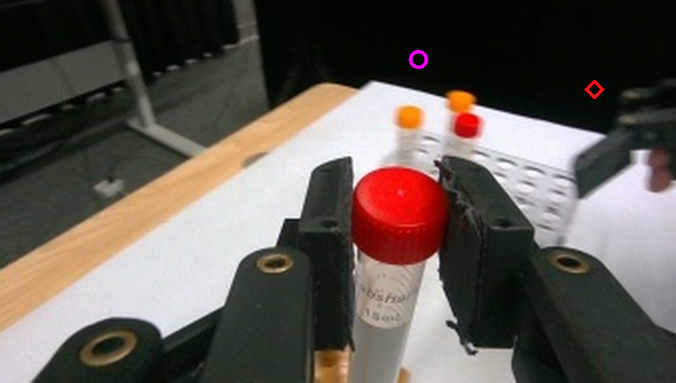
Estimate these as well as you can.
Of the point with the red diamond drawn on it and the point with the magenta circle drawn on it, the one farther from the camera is the point with the magenta circle drawn on it.
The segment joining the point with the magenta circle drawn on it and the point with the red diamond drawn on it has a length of 0.47 m.
